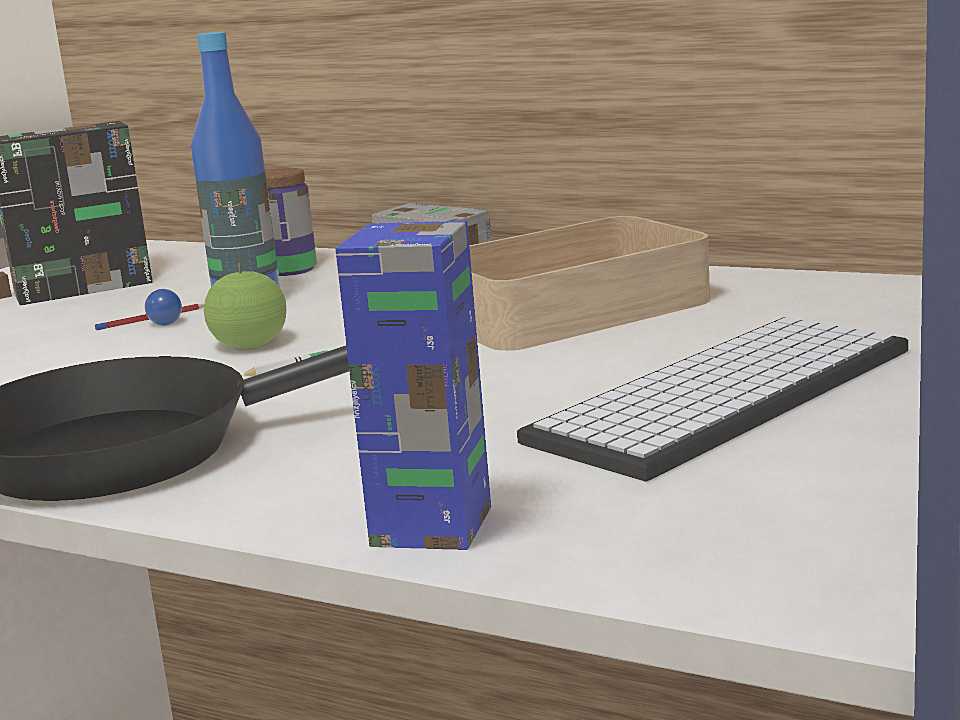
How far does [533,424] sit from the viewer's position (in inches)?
42.18

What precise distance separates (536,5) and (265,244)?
1.347ft

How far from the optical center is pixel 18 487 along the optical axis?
1.033 metres

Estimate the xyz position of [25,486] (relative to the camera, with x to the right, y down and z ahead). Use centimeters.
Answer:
(-34.1, 9.5, 102.9)

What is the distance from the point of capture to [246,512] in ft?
3.236

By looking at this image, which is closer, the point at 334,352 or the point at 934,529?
the point at 934,529

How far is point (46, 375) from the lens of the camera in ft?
3.949

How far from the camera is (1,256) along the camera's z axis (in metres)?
6.441

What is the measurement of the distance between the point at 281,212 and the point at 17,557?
1.847 m

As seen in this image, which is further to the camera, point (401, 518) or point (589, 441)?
point (589, 441)

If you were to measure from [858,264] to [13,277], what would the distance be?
97.8 cm

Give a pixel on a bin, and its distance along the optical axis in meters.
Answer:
[588, 285], 1.329 meters

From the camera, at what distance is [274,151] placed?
5.889 ft

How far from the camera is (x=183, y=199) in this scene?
6.213 feet

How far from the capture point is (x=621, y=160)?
1.566m

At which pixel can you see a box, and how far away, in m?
[71,212], 1.632 m

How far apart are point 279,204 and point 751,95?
0.565m

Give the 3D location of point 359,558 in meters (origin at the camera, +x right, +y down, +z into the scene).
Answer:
(-0.079, 0.130, 0.899)

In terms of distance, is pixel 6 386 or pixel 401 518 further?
pixel 6 386
